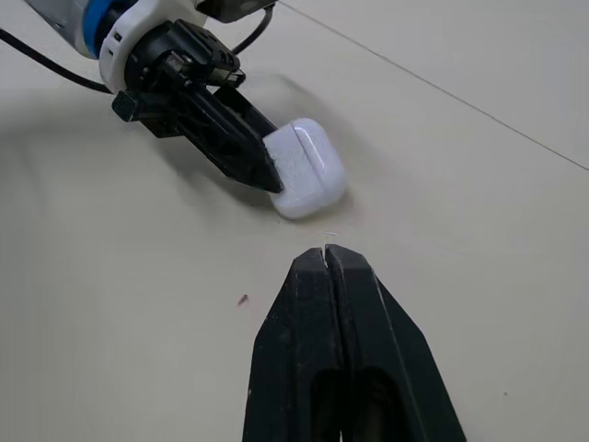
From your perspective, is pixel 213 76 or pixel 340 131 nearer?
pixel 213 76

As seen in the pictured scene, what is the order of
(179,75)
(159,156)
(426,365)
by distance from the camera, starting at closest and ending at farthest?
(426,365) → (179,75) → (159,156)

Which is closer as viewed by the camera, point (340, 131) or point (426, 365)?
point (426, 365)

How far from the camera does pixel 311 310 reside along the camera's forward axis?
67mm

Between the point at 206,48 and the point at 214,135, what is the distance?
0.04 meters

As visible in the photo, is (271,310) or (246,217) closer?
(271,310)

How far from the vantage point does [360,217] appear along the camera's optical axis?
0.21 m

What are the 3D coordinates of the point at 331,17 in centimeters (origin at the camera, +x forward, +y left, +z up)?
(39.4, -3.9, 22.8)

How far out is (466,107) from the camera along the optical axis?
0.897 ft

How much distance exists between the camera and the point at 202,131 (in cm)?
18.8

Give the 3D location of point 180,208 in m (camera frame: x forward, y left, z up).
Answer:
(0.223, 0.072, 0.009)

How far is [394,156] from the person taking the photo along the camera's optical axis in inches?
9.56

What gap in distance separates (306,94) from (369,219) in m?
0.14

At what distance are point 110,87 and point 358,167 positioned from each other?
15.5cm

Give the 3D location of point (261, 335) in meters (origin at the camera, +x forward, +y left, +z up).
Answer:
(0.065, 0.006, -0.020)

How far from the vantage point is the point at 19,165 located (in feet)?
0.84

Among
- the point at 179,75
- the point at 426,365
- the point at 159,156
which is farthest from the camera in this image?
the point at 159,156

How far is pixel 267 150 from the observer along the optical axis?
7.71 inches

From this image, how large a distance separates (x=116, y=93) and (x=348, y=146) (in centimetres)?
14.9

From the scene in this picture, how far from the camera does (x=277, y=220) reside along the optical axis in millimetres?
213

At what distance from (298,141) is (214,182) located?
0.223ft

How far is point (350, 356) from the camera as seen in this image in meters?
0.06

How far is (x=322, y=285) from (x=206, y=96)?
14.4cm
